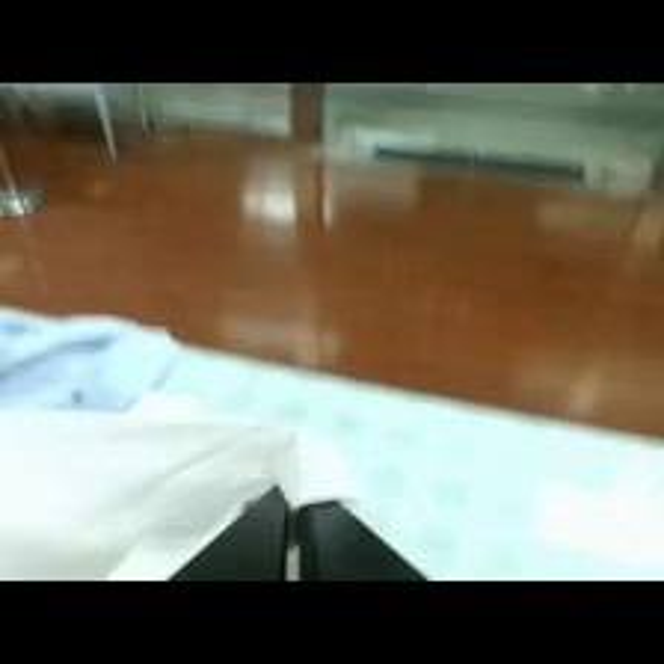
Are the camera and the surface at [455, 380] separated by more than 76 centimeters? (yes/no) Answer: Yes
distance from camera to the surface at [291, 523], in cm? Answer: Roughly 18.3 centimeters.
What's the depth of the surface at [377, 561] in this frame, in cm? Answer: I'd say 13.9 centimeters.
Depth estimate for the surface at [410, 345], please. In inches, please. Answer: Approximately 40.8 inches.
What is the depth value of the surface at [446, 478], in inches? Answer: About 33.0 inches.
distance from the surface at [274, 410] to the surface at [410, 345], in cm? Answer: I get 24.8 centimeters.
